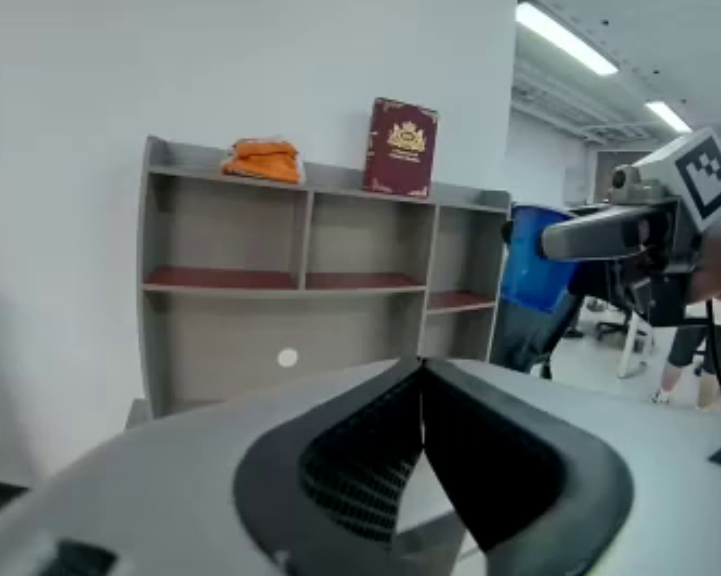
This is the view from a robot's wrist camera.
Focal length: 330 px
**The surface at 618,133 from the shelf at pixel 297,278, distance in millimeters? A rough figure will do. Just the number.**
5637

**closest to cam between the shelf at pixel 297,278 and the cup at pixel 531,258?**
cup

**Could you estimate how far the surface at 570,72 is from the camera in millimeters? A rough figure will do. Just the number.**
2627

